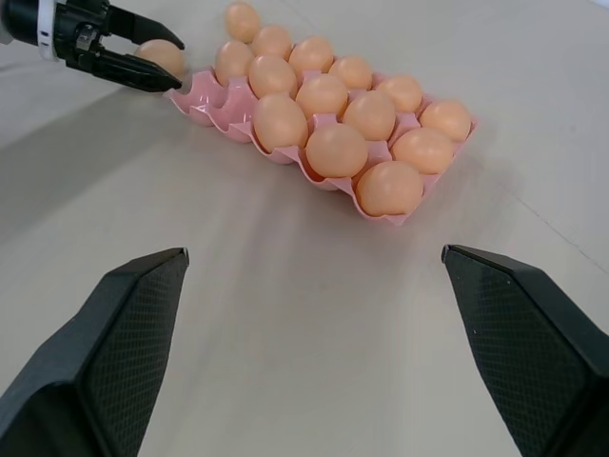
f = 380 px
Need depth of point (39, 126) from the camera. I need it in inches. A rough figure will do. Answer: It's 13 inches away.
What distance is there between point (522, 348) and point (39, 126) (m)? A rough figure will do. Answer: Roughly 0.38 metres.
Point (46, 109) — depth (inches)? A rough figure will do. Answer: 13 inches, roughly.
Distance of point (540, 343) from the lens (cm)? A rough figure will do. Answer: Roughly 6 centimetres from the viewpoint.
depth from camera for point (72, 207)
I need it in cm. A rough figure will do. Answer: Point (72, 207) sits about 27 centimetres away.
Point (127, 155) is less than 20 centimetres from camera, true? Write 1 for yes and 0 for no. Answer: 0
